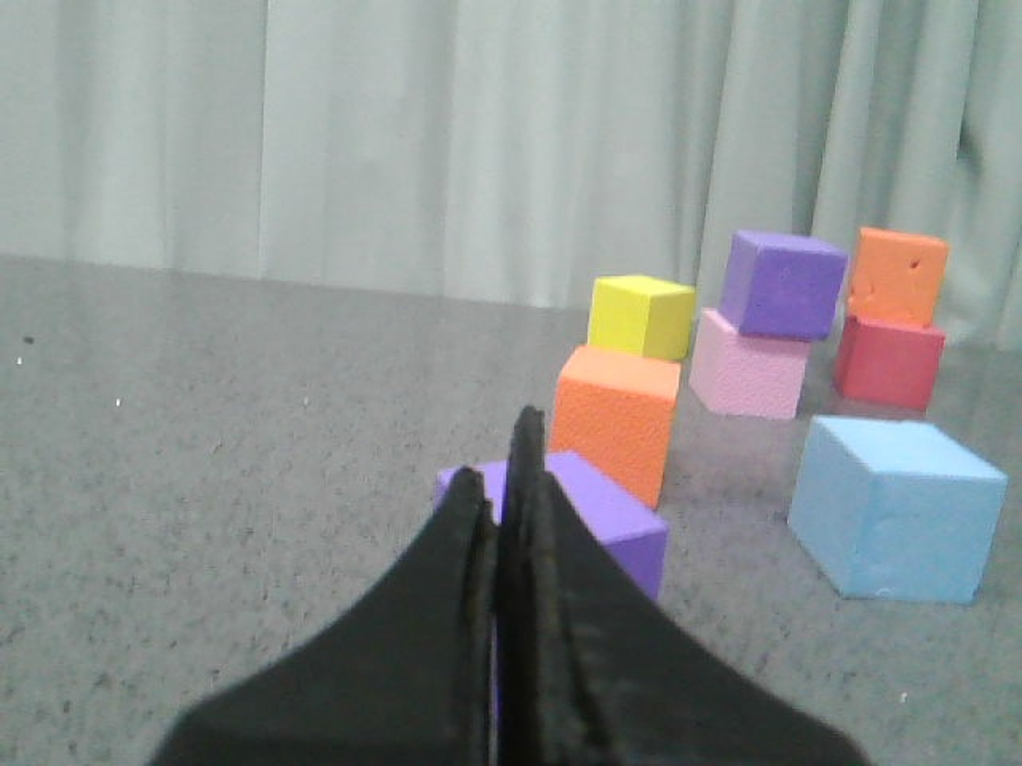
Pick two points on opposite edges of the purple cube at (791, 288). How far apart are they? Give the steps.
Physical size ≈ 7.6 cm
Edges: (725, 275), (838, 298)
Size in the image = √((838 − 725)² + (298 − 275)²) = 115 px
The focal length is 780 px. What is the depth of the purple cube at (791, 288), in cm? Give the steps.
Depth = focal length × physical size / size in the image = 780 × 7.6 / 115 = 51.5 cm
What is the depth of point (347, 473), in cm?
40.1
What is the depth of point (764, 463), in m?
0.471
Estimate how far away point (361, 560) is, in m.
0.327
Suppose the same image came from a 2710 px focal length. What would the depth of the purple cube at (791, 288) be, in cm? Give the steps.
Depth = focal length × physical size / size in the image = 2710 × 7.6 / 115 = 179.1 cm
